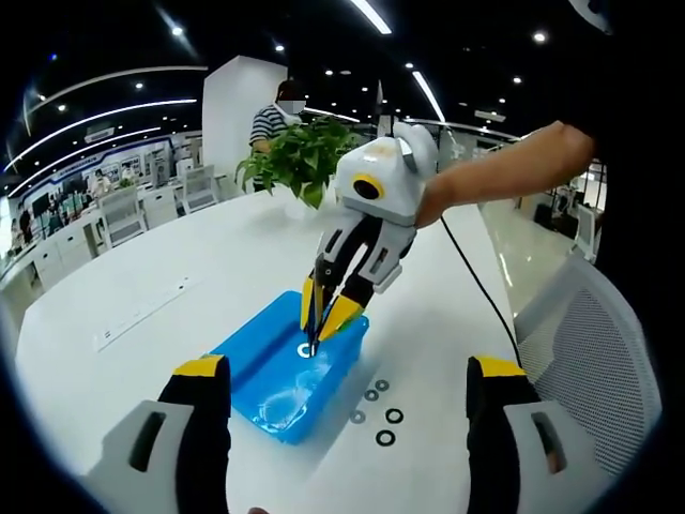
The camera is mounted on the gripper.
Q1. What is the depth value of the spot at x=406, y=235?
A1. Around 0.200 m.

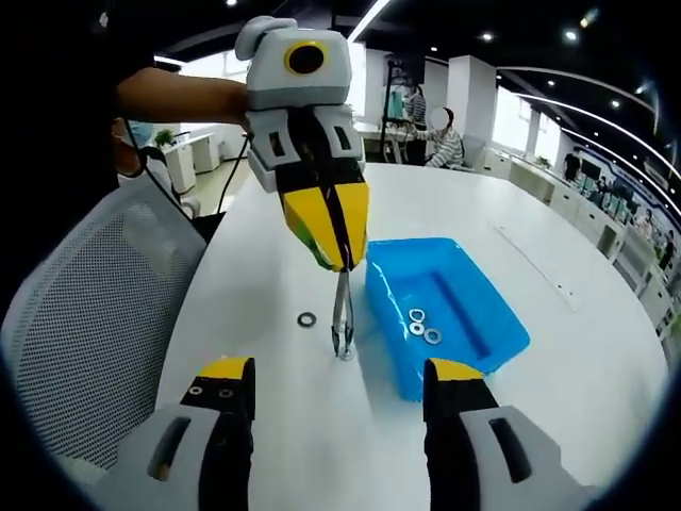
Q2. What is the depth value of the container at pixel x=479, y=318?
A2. Around 0.206 m.

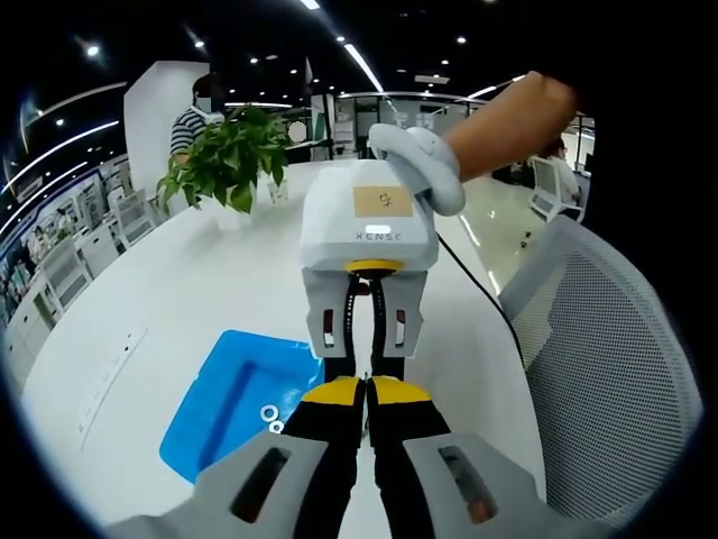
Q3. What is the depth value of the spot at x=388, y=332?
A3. Around 0.158 m.

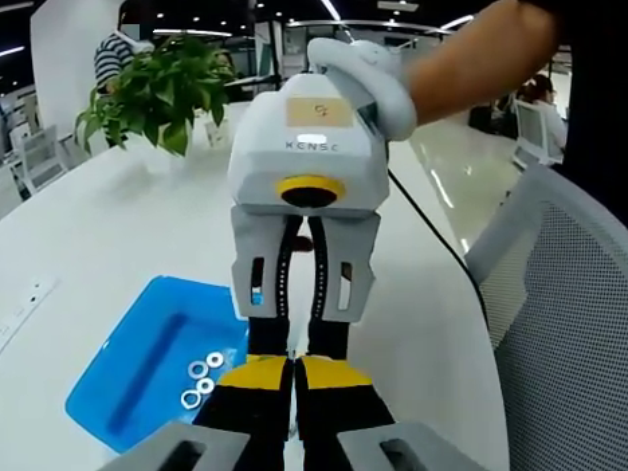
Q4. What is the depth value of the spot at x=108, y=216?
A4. Around 0.455 m.

